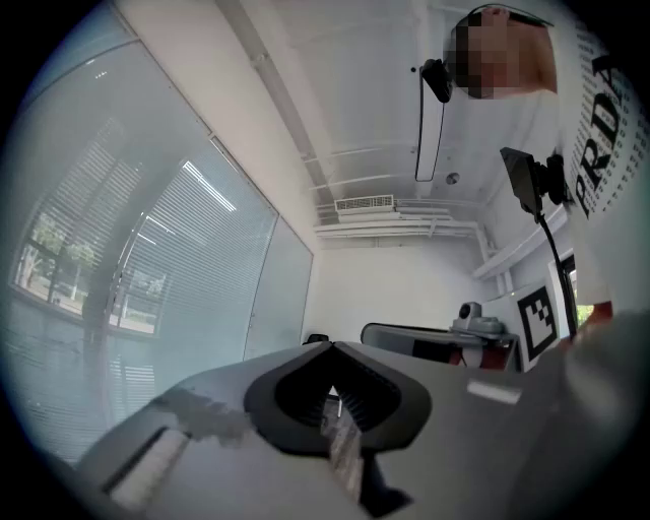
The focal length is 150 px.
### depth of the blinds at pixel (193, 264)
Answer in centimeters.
Approximately 93.3 cm

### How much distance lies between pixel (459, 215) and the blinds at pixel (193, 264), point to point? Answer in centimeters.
Approximately 416.7 cm

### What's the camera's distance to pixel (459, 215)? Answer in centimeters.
Approximately 252.0 cm

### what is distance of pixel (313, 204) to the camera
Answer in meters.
Approximately 2.994 m

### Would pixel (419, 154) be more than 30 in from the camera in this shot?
Yes

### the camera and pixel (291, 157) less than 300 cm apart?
Yes

